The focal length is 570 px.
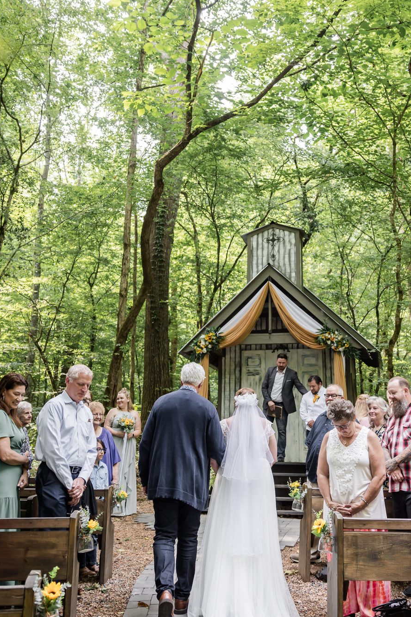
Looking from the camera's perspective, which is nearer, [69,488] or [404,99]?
[69,488]

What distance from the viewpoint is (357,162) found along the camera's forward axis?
43.2 feet

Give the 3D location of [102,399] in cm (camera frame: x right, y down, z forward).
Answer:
(-312, 273, 1795)

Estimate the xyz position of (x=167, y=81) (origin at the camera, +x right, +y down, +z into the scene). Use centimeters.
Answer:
(-57, -347, 851)

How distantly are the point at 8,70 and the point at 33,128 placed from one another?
4.53 m

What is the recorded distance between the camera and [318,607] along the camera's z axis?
5650mm

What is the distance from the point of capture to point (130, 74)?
12.5 m

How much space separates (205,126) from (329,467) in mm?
6167

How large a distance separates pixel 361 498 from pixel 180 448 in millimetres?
1607

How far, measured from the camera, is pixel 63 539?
4.47 m

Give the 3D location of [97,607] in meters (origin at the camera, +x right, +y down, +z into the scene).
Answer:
(-0.99, 2.74, 5.59)

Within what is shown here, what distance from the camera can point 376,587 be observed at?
16.6ft

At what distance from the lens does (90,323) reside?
1847 centimetres

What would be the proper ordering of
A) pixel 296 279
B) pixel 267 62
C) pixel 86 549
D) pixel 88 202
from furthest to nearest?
1. pixel 88 202
2. pixel 296 279
3. pixel 267 62
4. pixel 86 549

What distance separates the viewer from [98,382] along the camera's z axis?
23.8 m

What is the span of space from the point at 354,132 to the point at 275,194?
7065mm

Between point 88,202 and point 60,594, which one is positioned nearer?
point 60,594

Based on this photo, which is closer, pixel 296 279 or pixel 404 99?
pixel 404 99

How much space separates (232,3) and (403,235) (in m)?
9.03

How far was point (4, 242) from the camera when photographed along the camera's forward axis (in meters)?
14.2

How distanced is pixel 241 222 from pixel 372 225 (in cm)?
457

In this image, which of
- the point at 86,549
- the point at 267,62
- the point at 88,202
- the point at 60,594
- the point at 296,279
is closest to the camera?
the point at 60,594

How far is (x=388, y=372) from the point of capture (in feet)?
35.7
